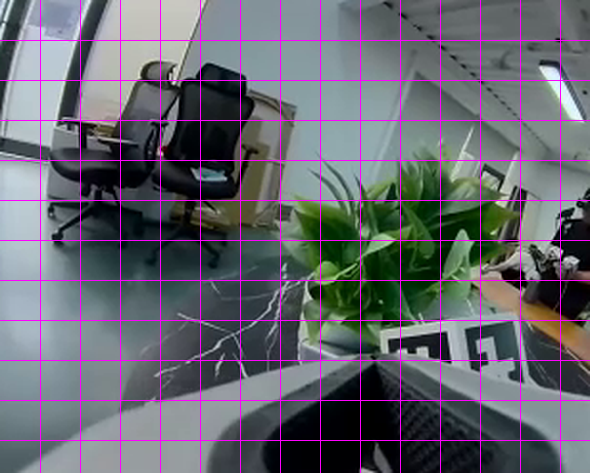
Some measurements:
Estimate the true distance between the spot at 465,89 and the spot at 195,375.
A string stretched from the spot at 465,89 to the spot at 195,375 would measure 4.53 m.
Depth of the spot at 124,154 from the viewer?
Measured from the camera, the spot at 124,154 is 1.73 m away.
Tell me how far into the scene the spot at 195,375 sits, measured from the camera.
As far as I can tell, the spot at 195,375 is 0.29 m from the camera.
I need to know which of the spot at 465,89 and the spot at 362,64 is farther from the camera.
From the camera's viewpoint, the farther of the spot at 465,89 and the spot at 362,64 is the spot at 465,89.
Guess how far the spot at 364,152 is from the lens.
The spot at 364,152 is at a depth of 3.34 m.
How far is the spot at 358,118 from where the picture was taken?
From the lens, the spot at 358,118 is about 3.12 m away.
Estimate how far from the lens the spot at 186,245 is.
The camera sees the spot at 186,245 at a depth of 2.18 m.
